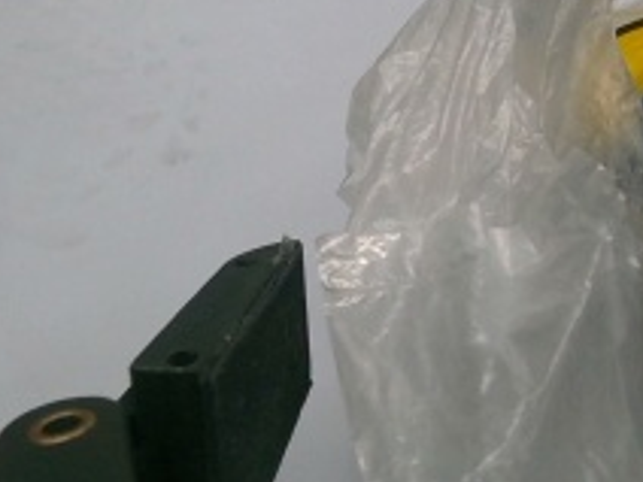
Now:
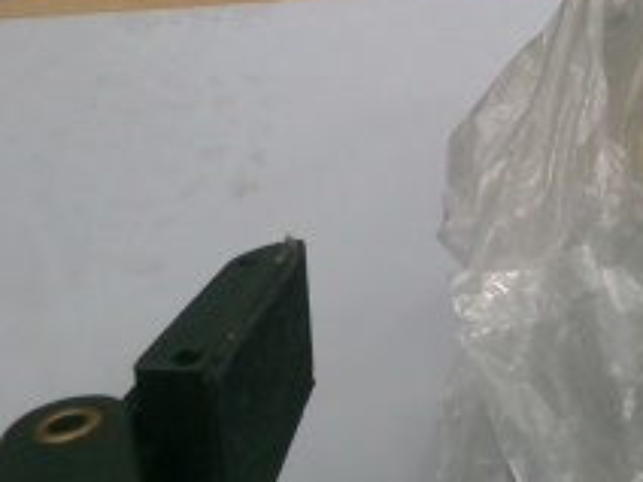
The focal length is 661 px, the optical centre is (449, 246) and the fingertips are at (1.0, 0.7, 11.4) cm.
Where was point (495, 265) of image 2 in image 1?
[376, 227]
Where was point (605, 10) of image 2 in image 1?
out of view
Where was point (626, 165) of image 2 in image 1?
[532, 114]
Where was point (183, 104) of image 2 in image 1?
[112, 70]
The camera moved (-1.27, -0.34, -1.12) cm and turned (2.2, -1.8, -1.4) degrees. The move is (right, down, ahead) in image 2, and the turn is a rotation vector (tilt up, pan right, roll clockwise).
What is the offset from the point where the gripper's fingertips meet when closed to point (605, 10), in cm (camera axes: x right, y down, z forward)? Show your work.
Match in image 1: out of view, so can't triangulate
Estimated depth ≈ 14.8 cm
Right of the camera = (x - centre x) · depth / focal length = (605 - 449) · 14.8 / 661 = 3.5 cm
Down from the camera = (y - centre y) · depth / focal length = (10 - 246) · 14.8 / 661 = -5.3 cm
Offset = (right, down, depth) - fingertips = (3.5, -5.3, 14.8) - (1.0, 0.7, 11.4) = (2.5, -6.0, 3.4) cm
Between the fingers? no
